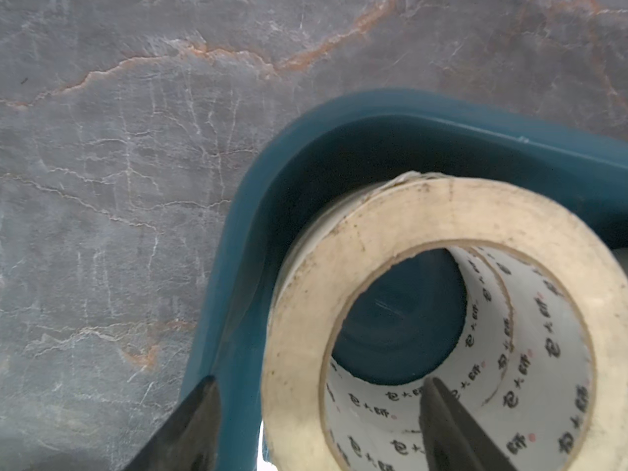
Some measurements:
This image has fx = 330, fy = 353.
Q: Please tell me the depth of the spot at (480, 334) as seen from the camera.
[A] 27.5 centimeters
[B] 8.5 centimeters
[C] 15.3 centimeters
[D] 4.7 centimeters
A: C
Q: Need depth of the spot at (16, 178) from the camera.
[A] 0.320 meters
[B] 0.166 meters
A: B
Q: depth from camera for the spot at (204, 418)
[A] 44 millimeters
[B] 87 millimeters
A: B
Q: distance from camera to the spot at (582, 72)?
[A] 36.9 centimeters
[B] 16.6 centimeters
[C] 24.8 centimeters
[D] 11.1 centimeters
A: B
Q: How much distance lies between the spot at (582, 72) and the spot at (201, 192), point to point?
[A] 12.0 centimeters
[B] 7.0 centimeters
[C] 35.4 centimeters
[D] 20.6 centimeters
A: D
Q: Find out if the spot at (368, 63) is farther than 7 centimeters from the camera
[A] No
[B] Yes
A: B
